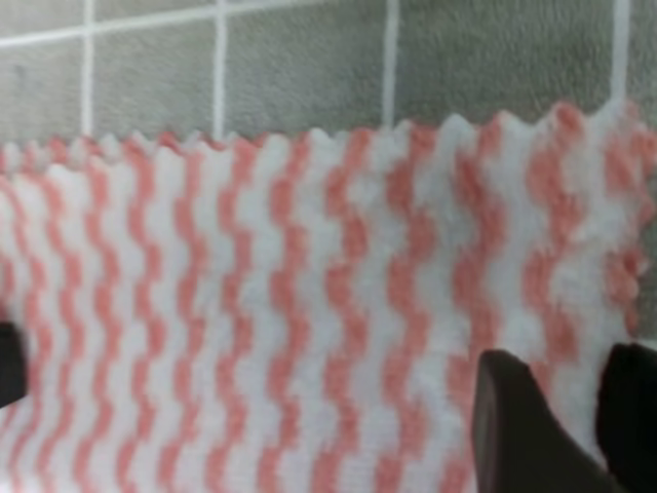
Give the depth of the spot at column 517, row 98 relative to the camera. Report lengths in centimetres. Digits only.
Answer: 13.2
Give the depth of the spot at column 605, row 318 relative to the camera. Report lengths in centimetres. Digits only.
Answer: 12.2
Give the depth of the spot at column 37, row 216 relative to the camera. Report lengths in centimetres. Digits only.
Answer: 19.1
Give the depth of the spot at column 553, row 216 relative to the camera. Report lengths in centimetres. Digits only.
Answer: 12.5
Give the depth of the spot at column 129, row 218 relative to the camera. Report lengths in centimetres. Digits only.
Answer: 17.6
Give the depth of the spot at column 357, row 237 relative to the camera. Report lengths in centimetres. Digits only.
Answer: 14.4
